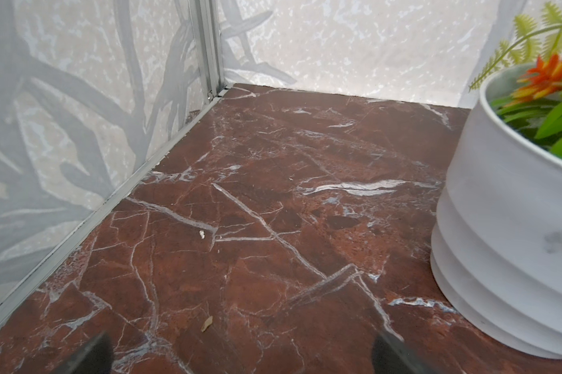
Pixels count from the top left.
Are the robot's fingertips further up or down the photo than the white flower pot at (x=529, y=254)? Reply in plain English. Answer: In the photo, the robot's fingertips appear further down.
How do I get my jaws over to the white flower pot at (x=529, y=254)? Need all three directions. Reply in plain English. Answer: 120 mm to the right, 18 mm up and 27 mm forward from the fingertips.
